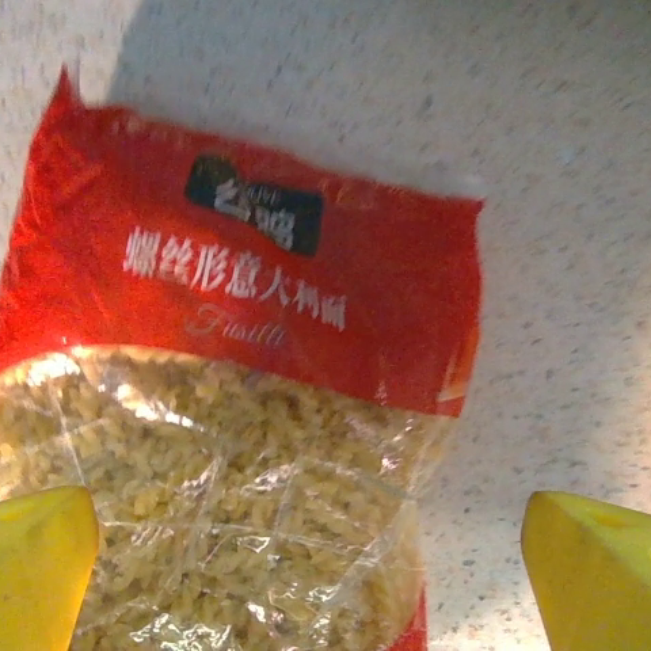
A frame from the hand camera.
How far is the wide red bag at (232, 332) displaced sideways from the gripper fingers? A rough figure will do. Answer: 2 cm left
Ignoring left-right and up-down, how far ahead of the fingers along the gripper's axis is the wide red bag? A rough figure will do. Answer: 8 cm
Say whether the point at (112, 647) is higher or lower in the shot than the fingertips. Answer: lower
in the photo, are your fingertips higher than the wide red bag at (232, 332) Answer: no
